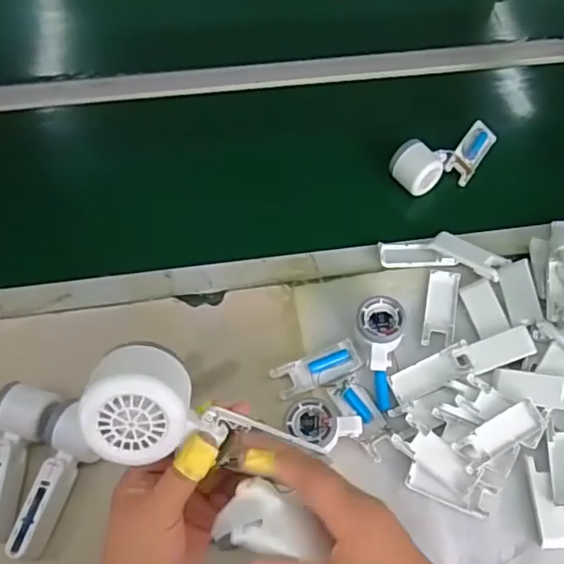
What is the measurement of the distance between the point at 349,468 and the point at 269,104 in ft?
2.068

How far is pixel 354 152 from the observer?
958 mm

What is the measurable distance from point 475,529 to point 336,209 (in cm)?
58.3

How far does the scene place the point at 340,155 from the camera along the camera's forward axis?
3.180ft

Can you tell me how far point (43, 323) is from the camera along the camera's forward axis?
2.356 ft

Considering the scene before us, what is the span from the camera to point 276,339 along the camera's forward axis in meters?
0.700

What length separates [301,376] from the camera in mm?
663

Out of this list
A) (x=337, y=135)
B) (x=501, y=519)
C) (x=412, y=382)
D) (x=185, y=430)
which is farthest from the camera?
(x=337, y=135)

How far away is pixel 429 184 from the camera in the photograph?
778 mm

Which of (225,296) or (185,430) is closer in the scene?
(185,430)

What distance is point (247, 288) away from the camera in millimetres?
740

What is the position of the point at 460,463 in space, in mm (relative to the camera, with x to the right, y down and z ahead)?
(196, 199, 591)

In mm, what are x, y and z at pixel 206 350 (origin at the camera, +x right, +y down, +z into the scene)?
(-87, 84, 693)

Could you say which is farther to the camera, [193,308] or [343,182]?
[343,182]

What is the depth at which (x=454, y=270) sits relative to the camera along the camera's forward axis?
714 mm

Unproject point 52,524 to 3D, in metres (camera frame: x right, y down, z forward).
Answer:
(-0.239, 0.257, 0.603)

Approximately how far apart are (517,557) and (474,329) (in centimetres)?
26.3

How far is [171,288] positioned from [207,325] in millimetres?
72

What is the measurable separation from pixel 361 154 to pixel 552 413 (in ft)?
1.726

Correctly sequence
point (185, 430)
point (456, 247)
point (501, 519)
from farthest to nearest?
point (456, 247)
point (501, 519)
point (185, 430)

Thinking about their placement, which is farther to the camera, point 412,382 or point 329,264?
point 329,264

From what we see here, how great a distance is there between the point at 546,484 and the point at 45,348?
0.595m

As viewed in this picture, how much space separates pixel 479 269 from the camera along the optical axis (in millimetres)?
701
